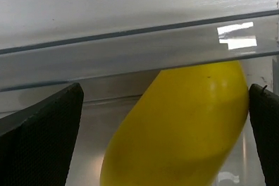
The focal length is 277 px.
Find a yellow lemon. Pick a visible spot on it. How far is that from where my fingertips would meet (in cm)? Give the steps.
Where the fingertips would meet: pixel (162, 108), depth ≈ 14.9 cm
Yellow lemon: pixel (176, 146), depth ≈ 12.9 cm
Forward = object depth - fingertip depth = 12.9 - 14.9 = -2.0 cm
Right of the fingertips ≈ 0.6 cm
Down from the fingertips ≈ 1.6 cm
Straight-line distance = √(forward² + right² + down²) = √((-2.0)² + 0.6² + 1.6²) = 2.6 cm
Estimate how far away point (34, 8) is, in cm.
15.1
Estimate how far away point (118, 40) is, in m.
0.157
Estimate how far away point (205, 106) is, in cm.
12.9
